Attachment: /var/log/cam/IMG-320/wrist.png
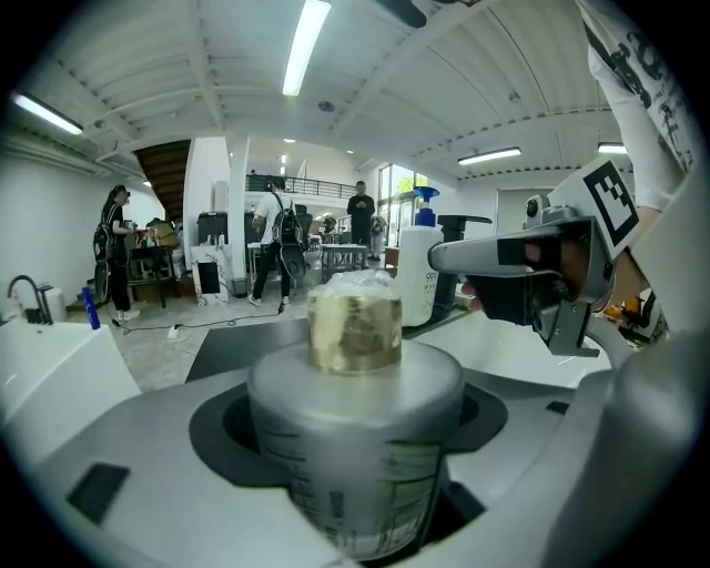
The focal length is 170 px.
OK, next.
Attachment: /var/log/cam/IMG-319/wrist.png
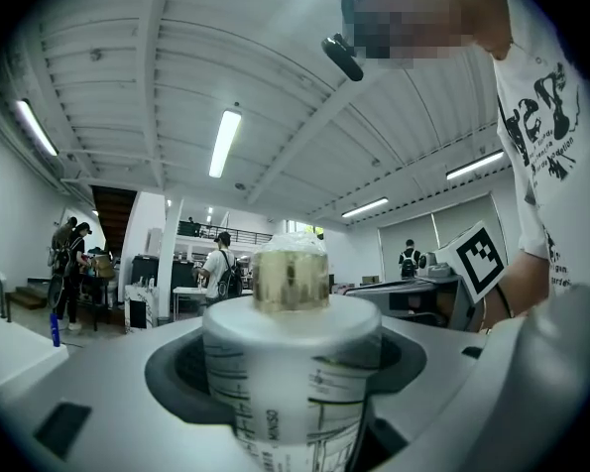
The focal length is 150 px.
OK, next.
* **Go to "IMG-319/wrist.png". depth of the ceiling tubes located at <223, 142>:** 1.60 metres
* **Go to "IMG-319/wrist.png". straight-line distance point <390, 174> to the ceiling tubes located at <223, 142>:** 3.17 metres
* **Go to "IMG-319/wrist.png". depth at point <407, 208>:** 4.35 metres
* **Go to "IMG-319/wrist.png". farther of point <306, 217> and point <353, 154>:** point <306, 217>
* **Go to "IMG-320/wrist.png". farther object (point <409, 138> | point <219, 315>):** point <409, 138>
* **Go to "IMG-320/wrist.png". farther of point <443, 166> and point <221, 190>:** point <443, 166>
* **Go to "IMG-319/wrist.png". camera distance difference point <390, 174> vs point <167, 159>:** 0.74 metres
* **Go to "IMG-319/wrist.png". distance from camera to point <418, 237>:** 4.21 metres
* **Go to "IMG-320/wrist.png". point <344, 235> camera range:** 3.71 metres
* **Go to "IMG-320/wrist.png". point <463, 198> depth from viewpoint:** 4.54 metres
